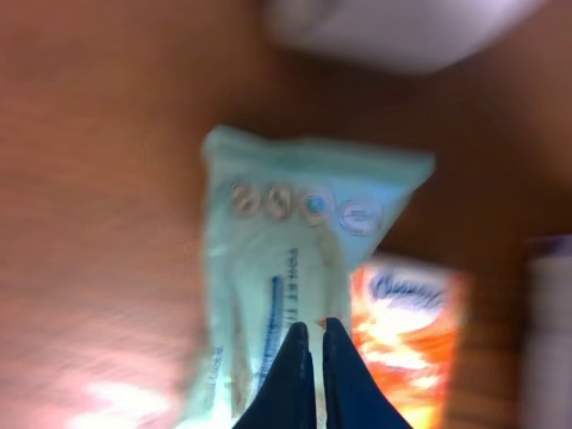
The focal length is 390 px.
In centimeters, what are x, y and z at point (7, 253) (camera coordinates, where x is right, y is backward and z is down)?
(-10.8, -15.6, 1.5)

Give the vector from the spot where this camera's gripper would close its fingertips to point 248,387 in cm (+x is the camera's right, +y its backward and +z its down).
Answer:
(-2.0, -6.0, 3.5)

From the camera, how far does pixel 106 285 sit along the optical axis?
163 mm

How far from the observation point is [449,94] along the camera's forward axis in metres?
0.194

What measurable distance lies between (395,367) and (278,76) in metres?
0.146

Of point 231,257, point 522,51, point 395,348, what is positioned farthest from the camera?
point 522,51

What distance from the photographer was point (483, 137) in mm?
198

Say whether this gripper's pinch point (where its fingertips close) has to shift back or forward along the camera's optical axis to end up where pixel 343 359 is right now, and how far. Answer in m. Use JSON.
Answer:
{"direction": "back", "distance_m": 0.022}

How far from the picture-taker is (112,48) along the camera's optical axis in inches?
6.40

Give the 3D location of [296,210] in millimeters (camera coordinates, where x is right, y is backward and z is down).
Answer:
(4, -157, -2)

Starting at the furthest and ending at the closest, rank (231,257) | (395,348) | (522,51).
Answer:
1. (522,51)
2. (395,348)
3. (231,257)

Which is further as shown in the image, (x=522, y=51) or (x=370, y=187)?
(x=522, y=51)

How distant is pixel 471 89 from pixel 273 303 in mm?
150

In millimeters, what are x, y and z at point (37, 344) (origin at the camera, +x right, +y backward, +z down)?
(-99, -158, 52)

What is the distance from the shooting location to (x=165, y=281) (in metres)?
0.168

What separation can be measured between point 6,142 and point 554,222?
26.7 centimetres

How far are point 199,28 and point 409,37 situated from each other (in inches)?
3.99

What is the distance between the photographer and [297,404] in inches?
2.55

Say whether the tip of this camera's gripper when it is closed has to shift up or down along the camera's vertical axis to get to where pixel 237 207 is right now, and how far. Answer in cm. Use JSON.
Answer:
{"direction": "up", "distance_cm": 3.7}

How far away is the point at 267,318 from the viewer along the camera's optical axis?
15.0cm

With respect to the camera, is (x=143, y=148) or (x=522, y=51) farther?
(x=522, y=51)

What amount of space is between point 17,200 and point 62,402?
0.083 m

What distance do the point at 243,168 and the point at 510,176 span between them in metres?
0.145

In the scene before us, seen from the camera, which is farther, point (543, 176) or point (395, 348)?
point (543, 176)

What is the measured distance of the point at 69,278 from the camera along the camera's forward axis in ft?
0.526

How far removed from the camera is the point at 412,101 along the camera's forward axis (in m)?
0.190

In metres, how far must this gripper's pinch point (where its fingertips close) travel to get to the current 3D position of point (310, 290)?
0.059
